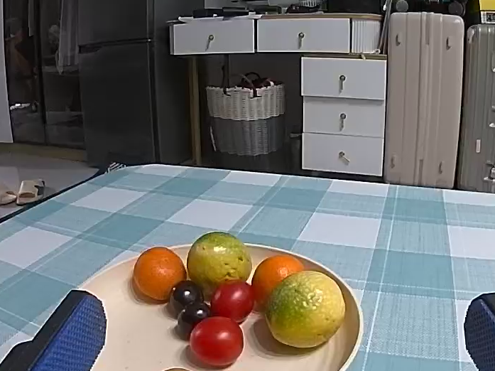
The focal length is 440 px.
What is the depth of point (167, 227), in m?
0.471
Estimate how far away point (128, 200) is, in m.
0.544
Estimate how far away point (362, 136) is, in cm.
217.4
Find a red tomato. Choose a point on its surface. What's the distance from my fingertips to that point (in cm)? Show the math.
Where the fingertips would meet: at (288, 297), depth: about 12.9 cm
Red tomato: at (215, 341), depth: about 25.0 cm
Forward = object depth - fingertip depth = 25.0 - 12.9 = 12.1 cm
Right of the fingertips: about -4.3 cm
Down from the fingertips: about 6.3 cm
Distance = sqrt(forward^2 + right^2 + down^2) = sqrt(12.1^2 + (-4.3)^2 + 6.3^2) = 14.3 cm
